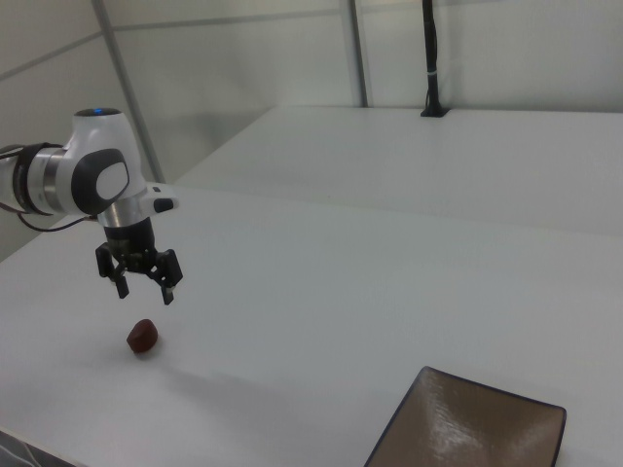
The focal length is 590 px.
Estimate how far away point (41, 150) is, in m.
0.85
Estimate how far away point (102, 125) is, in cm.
86.8
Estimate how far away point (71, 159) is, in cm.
82.1
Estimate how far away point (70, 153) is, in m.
0.83
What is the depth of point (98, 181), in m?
0.83
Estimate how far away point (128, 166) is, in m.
0.91
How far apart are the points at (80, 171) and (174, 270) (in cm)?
26.9
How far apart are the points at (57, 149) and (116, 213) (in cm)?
13.6
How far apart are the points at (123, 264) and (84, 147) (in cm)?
24.7
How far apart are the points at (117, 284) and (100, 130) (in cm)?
31.0
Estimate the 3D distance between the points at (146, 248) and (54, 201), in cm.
19.3
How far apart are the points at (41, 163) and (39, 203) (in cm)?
5.8
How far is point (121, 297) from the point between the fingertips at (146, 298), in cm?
4.7
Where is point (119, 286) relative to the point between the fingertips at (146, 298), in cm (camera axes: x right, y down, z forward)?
-4.6, -2.2, -0.8
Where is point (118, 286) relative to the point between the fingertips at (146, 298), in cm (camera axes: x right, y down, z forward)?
-4.8, -2.2, -0.8
